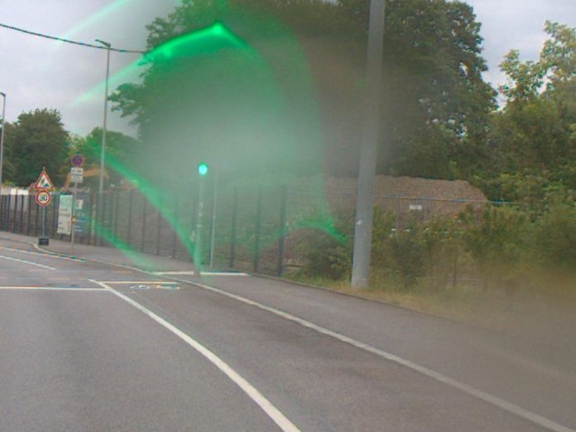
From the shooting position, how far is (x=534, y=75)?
36.2 metres

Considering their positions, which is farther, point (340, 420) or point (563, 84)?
point (563, 84)

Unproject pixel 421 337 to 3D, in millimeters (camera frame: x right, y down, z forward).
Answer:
(1630, 1428, 18035)

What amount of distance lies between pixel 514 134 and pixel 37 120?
2659 centimetres

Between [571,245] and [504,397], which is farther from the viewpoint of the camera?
[571,245]

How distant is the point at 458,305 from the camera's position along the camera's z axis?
24804 millimetres

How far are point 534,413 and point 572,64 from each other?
2638cm

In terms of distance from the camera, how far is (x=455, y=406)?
1181 centimetres

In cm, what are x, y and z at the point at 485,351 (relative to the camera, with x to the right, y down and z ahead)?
(217, 143, 1628)

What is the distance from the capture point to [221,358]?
49.9 feet

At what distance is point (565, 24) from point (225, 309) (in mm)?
16442

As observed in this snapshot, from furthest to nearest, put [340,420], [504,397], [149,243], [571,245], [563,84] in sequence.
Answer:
[149,243] > [563,84] > [571,245] > [504,397] > [340,420]

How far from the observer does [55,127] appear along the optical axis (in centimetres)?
5706

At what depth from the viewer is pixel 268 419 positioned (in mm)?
10804

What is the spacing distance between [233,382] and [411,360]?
2.75 meters

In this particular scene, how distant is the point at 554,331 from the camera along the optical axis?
19678mm

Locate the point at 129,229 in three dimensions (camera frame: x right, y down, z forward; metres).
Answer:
(-5.91, 0.48, 53.31)

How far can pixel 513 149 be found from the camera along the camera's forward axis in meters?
35.9

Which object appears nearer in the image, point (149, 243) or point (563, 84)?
point (563, 84)

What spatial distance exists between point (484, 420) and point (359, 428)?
42.3 inches

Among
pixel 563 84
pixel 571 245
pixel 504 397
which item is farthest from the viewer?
pixel 563 84

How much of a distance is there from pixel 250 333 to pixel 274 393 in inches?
234

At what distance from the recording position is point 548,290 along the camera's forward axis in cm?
2351
